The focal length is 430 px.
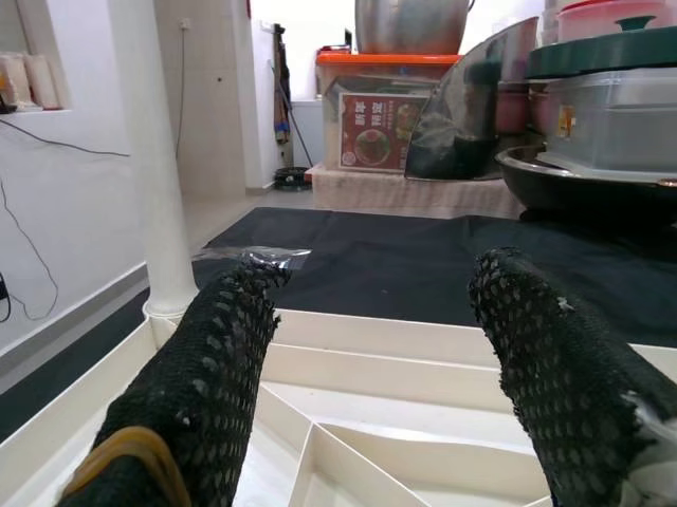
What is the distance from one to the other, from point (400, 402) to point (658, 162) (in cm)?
53.3

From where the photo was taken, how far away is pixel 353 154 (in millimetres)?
1037

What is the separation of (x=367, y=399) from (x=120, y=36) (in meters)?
0.287

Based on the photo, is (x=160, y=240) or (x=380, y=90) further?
(x=380, y=90)

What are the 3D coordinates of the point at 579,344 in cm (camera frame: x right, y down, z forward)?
(3.7, 1.4, 6.6)

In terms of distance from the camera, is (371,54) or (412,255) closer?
(412,255)

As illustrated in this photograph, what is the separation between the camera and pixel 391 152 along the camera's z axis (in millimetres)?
1011

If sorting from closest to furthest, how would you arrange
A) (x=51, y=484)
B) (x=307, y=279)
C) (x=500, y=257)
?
(x=500, y=257) → (x=51, y=484) → (x=307, y=279)

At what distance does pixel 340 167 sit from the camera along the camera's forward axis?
105.7 cm

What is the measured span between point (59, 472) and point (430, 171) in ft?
2.861

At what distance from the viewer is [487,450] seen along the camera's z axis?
222 millimetres

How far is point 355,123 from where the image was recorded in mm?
1007

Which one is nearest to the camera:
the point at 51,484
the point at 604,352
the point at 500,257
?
the point at 604,352

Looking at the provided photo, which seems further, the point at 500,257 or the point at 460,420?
the point at 460,420

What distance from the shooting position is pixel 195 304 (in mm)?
79

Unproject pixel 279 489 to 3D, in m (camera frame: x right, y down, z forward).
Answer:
(-0.034, 0.133, 0.239)

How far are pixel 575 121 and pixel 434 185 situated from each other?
0.335 metres

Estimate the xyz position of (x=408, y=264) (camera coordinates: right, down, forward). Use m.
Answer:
(0.082, 0.016, 0.520)

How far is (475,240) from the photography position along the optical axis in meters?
0.596

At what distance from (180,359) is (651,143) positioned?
2.255ft

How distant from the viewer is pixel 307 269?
0.504m

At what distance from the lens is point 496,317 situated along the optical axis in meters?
0.092

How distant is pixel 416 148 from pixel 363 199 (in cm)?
16.9
